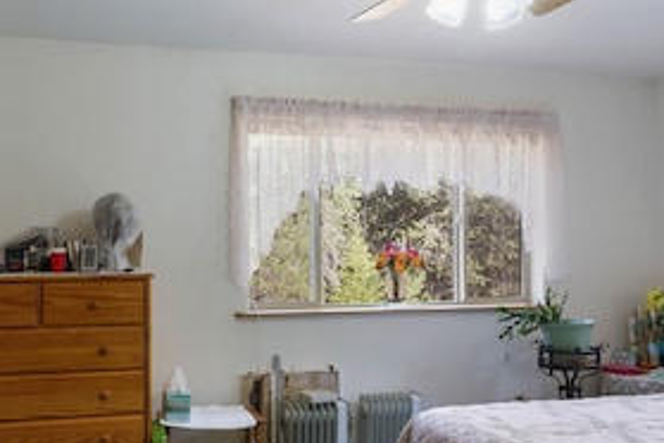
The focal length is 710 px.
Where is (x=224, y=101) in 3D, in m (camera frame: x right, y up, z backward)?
(-0.57, 0.61, -3.69)

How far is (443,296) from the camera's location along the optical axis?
162 inches

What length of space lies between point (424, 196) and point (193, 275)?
1.42 m

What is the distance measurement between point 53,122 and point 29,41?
396 millimetres

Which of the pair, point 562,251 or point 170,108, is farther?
point 562,251

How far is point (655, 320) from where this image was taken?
164 inches

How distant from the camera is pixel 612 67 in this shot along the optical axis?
428 cm

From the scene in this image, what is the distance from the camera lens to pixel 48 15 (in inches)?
122

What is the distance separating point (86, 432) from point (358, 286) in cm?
168

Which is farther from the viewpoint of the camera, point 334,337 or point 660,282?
point 660,282

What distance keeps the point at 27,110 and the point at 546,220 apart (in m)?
2.89

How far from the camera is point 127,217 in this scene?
129 inches

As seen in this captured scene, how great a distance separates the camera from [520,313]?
4.03 meters

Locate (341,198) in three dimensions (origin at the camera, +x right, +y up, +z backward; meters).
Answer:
(0.04, 0.11, -3.94)

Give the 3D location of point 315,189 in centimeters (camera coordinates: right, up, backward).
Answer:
(-10, 16, -382)

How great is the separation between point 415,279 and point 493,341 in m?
0.59

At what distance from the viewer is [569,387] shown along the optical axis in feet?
13.0

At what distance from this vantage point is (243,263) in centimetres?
360

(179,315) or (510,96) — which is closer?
(179,315)

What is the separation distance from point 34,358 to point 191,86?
1.58m

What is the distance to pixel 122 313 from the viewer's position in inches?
118
